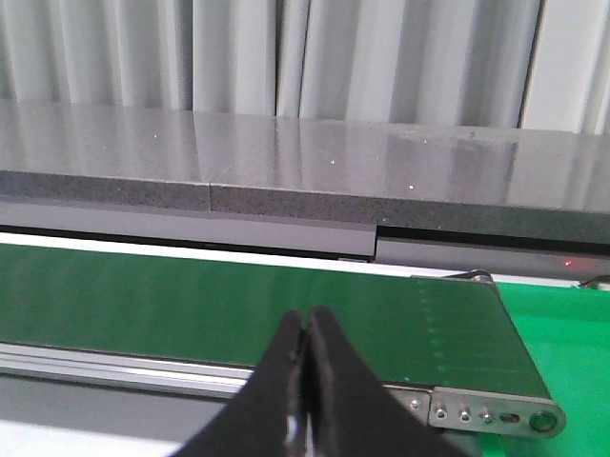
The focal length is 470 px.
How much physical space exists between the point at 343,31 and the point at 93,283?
3.245ft

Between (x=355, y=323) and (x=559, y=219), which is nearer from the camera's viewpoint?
(x=355, y=323)

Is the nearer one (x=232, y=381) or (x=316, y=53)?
(x=232, y=381)

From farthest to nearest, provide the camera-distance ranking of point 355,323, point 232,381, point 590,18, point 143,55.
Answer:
point 143,55
point 590,18
point 355,323
point 232,381

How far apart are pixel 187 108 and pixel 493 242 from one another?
97.4cm

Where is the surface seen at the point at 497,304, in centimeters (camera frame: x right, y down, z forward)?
(16.7, 7.4, 40.4)

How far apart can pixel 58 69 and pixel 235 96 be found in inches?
20.97

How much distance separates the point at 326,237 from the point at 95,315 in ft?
1.096

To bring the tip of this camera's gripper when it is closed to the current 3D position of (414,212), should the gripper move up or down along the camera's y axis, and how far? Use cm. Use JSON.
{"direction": "up", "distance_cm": 3.8}

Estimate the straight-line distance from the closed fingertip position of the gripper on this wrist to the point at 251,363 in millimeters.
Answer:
217

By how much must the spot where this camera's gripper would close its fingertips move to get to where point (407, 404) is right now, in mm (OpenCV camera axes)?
(65, 89, 189)

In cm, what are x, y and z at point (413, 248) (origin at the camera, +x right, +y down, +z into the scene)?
(14.8, 4.1, 62.4)

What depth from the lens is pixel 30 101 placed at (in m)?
1.312

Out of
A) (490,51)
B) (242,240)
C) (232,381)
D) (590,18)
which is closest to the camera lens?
(232,381)

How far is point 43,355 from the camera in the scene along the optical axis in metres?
0.332

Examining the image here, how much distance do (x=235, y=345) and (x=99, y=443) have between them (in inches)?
4.81

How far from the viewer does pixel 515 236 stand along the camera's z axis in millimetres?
589

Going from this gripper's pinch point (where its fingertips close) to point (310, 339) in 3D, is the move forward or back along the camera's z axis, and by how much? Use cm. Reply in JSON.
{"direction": "back", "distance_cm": 2.1}

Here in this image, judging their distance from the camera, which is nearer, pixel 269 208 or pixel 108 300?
pixel 108 300

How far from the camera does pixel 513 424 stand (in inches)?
11.77

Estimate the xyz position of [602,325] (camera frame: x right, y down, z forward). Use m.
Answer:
(0.316, 0.113, 0.498)

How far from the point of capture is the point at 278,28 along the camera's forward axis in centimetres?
121.4

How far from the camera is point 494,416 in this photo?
29.8 centimetres

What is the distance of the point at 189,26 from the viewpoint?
49.15 inches

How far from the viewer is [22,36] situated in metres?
1.312

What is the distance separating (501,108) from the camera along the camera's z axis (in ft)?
3.811

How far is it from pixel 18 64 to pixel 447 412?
1468mm
